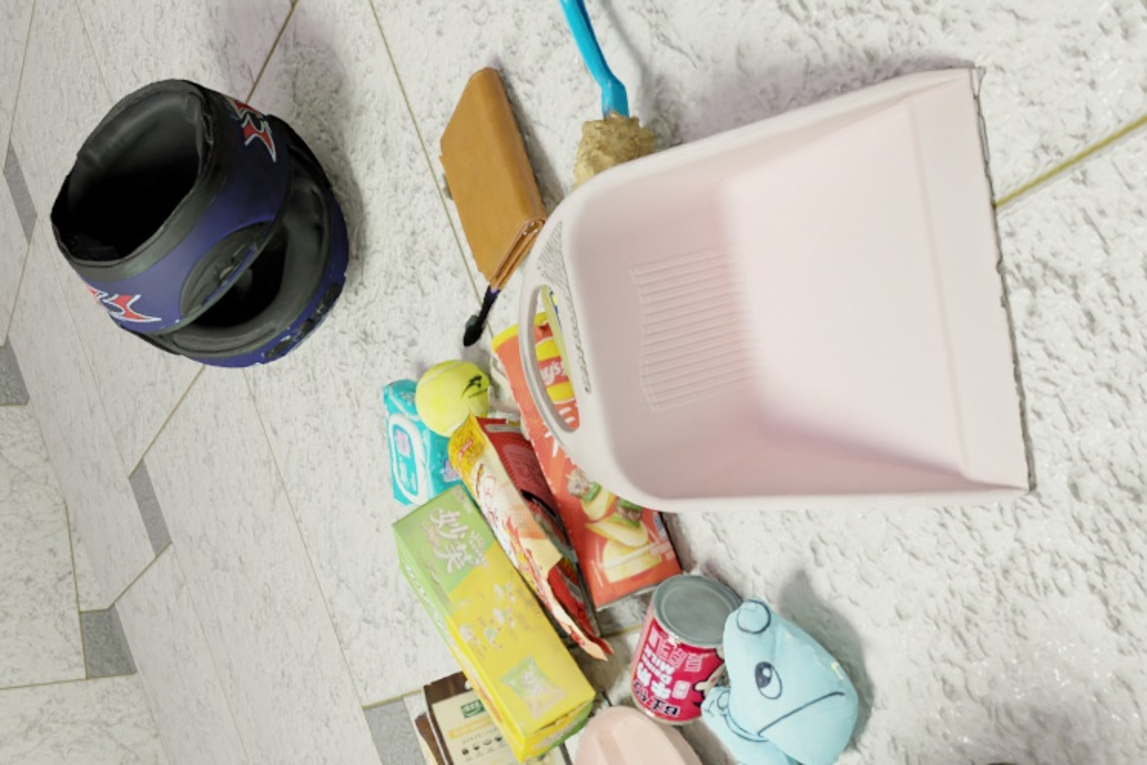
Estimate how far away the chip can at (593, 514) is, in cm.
102.5
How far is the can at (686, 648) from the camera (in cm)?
99.0
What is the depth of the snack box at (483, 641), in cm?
117.7
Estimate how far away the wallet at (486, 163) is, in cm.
106.2
